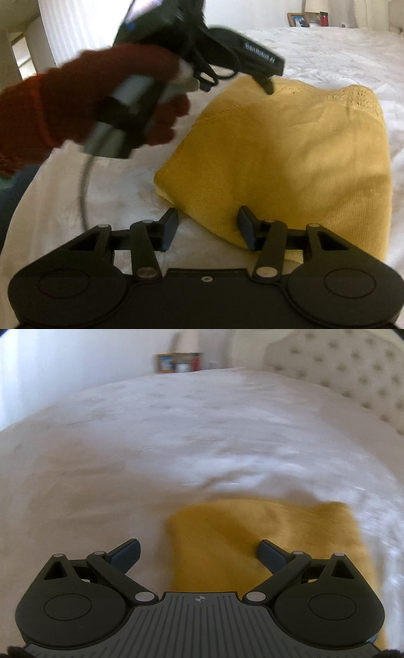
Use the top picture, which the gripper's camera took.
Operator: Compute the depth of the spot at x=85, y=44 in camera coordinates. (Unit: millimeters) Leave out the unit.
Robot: 1070
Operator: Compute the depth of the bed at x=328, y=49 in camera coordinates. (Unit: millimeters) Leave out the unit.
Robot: 421
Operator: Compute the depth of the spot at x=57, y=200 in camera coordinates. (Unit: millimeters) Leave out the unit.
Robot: 196
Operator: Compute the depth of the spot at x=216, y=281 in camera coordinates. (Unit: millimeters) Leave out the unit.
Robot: 54
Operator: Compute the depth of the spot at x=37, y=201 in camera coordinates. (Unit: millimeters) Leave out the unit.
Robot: 205
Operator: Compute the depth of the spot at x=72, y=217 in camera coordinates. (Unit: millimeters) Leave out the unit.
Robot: 170
